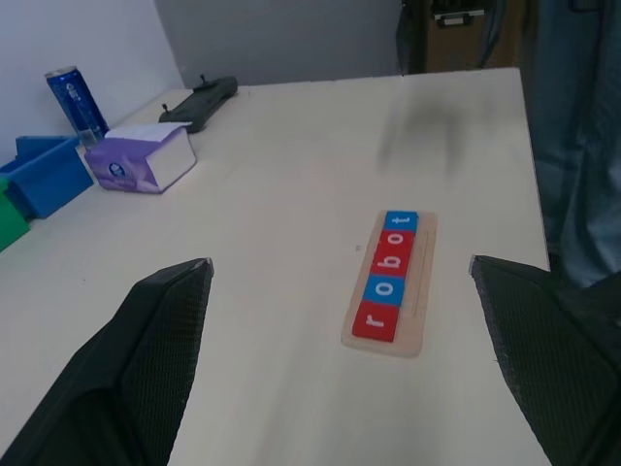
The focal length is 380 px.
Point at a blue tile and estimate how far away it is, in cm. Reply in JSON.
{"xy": [382, 290], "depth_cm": 31.1}
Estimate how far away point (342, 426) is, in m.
0.24
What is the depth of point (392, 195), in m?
0.42
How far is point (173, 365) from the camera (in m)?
0.07
